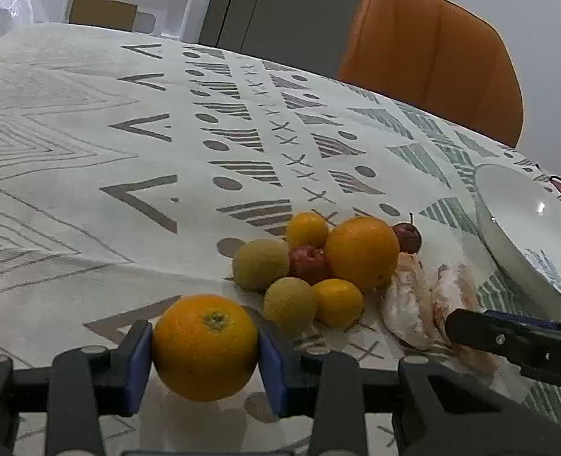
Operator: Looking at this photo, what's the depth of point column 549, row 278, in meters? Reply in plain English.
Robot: Relative to the camera, point column 549, row 278 sits at a depth of 0.352 meters.
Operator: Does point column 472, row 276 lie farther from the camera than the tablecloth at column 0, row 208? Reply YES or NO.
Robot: YES
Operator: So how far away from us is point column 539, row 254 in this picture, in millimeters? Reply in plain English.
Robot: In this image, the depth of point column 539, row 254 is roughly 382 millimeters.
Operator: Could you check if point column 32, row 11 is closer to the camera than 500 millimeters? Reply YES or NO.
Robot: NO
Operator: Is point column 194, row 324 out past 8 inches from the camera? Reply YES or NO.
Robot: NO
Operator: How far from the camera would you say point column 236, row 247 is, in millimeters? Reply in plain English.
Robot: Relative to the camera, point column 236, row 247 sits at a depth of 241 millimeters.
